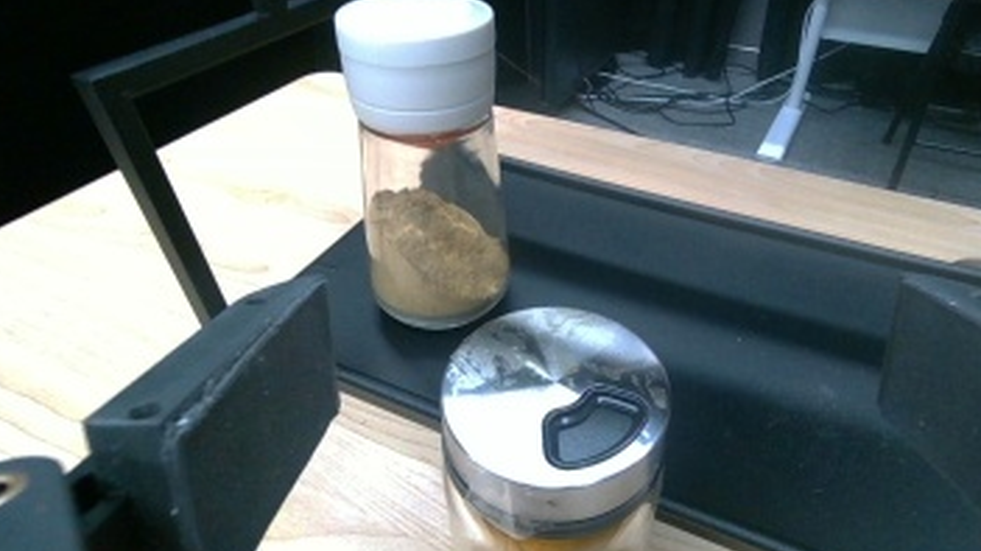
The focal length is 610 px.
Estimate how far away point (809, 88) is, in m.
2.058
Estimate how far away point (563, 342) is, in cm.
14.4
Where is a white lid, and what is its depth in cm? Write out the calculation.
Position in the image: (415, 34)
Endpoints: (342, 62), (493, 62)
Span in the image = 493 - 342 = 151 px
Physical span ≈ 5.1 cm
Depth = focal length × physical span / span in the image = 610 × 5.1 / 151 = 20.6 cm
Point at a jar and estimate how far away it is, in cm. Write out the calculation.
Position in the image: (554, 387)
Endpoints: (445, 448), (660, 448)
Span in the image = 660 - 445 = 215 px
Physical span ≈ 4.5 cm
Depth = focal length × physical span / span in the image = 610 × 4.5 / 215 = 12.8 cm
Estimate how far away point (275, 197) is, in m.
0.381
